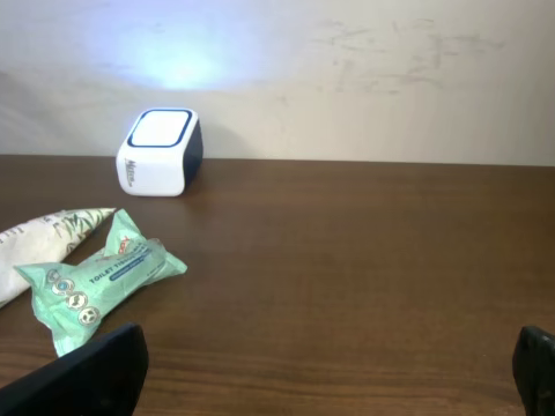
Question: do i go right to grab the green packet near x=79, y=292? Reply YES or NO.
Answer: NO

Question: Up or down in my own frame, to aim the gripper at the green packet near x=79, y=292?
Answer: down

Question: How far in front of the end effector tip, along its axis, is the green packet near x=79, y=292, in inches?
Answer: 6.4

